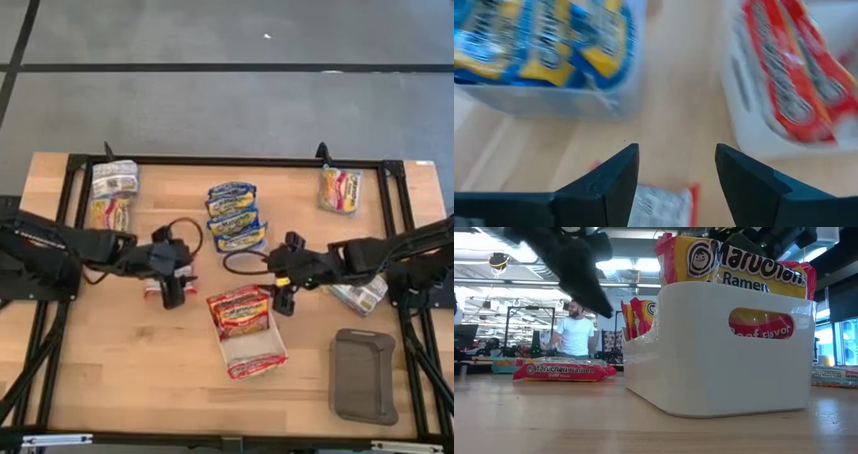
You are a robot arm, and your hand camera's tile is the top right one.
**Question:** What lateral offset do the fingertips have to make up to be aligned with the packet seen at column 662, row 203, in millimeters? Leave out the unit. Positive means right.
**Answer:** -6

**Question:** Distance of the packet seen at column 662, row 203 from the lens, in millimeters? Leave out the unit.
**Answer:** 181

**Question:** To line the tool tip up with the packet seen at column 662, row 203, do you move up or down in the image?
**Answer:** down

